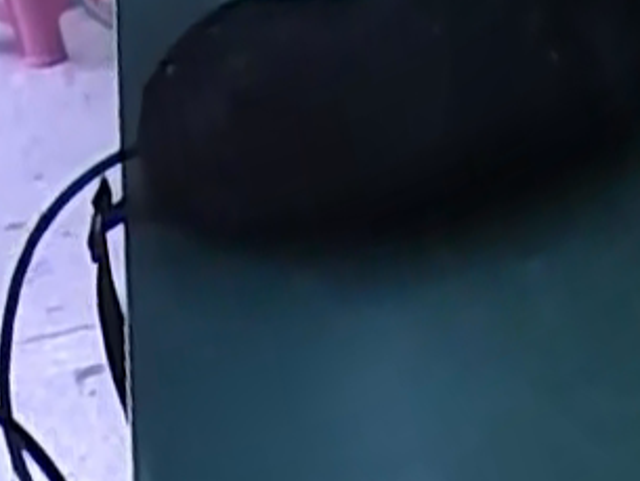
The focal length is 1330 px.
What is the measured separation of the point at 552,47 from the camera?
573 millimetres

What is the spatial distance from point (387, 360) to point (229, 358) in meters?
0.064

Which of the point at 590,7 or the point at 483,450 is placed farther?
the point at 590,7

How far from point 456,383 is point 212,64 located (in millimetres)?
193

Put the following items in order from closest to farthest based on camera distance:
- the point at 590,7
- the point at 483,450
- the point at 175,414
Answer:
the point at 483,450 → the point at 175,414 → the point at 590,7

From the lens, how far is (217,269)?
57.1 cm

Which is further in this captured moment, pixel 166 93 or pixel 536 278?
pixel 166 93

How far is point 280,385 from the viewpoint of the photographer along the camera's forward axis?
1.575ft

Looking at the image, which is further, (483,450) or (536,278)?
(536,278)

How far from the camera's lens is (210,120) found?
0.585m

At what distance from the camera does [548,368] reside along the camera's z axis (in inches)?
18.16

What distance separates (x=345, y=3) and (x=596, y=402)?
271 millimetres

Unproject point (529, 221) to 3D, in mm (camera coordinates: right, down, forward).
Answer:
(86, -8, 540)

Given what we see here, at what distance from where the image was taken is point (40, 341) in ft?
6.324

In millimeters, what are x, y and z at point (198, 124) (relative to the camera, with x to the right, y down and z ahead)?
(-52, -49, 580)

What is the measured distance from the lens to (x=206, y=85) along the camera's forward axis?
0.569 metres

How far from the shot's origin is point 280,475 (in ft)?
1.427

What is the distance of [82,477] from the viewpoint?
1.605 m

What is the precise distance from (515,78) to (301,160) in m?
0.100

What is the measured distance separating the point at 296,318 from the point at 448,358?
7.6 cm

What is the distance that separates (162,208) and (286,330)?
0.366 ft

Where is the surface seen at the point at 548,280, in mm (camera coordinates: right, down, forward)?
(88, 15, 508)

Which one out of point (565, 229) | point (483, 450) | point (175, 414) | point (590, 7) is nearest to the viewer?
point (483, 450)
